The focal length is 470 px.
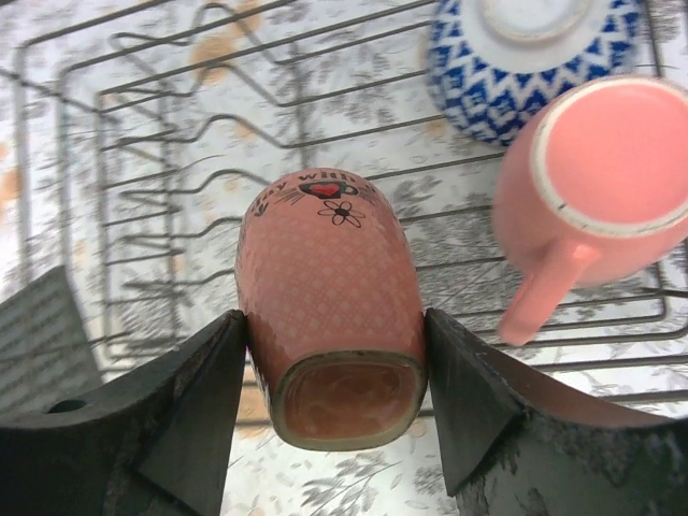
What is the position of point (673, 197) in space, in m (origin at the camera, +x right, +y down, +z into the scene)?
(0.108, -0.020, 0.152)

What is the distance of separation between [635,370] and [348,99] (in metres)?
0.247

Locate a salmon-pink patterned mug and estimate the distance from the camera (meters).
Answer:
(329, 269), 0.134 meters

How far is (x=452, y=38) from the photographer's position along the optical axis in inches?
9.54

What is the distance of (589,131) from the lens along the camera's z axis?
16.2 centimetres

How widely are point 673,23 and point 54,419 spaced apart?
348mm

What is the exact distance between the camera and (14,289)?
40.6 centimetres

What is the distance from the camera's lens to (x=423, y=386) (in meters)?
0.130

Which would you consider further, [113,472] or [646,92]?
[646,92]

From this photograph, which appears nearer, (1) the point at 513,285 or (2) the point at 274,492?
(1) the point at 513,285

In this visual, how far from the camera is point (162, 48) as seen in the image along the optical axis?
378 mm

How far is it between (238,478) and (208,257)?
163 mm

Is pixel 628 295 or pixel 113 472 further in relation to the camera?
pixel 628 295

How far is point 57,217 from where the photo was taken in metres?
0.398

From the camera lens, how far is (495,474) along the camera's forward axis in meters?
0.079

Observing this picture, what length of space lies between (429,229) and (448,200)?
0.022 m

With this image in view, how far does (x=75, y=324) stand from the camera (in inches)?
14.62

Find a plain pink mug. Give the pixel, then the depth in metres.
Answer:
[619, 161], 0.158 metres

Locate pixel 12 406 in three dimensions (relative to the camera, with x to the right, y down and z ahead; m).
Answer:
(-0.281, 0.126, 0.384)
